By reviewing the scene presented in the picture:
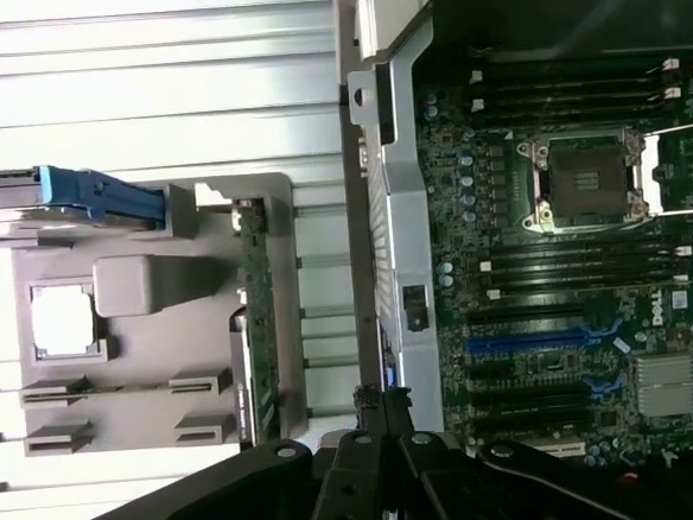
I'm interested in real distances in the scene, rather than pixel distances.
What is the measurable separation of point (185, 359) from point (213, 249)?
0.287ft

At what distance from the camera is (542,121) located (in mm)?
346

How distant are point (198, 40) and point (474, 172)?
0.23m

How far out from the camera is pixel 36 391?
1.114ft

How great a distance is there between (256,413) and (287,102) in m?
0.23

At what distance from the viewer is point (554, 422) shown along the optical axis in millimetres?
349

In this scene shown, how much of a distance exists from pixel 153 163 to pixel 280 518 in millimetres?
330

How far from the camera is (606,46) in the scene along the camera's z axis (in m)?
0.34

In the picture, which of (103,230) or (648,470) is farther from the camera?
(648,470)

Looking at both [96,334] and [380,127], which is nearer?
[380,127]

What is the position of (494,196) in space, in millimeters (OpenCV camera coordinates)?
(109, -47, 341)

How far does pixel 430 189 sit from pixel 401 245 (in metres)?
0.15

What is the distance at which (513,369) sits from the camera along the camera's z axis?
35.0cm

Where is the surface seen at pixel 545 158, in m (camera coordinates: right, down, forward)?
(0.149, -0.076, 0.346)

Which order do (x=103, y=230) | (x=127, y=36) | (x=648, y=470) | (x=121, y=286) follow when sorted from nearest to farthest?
(x=121, y=286), (x=103, y=230), (x=648, y=470), (x=127, y=36)

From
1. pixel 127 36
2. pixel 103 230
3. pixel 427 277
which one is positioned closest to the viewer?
pixel 427 277

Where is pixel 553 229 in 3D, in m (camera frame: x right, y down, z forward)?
(0.156, -0.023, 0.347)

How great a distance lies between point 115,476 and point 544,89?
44.8cm

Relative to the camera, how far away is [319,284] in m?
0.37

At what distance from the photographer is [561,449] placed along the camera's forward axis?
33.8 cm

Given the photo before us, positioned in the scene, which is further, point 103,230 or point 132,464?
point 132,464

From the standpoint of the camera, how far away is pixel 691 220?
0.35 metres

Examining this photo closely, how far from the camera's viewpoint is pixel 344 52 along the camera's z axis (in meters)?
0.27
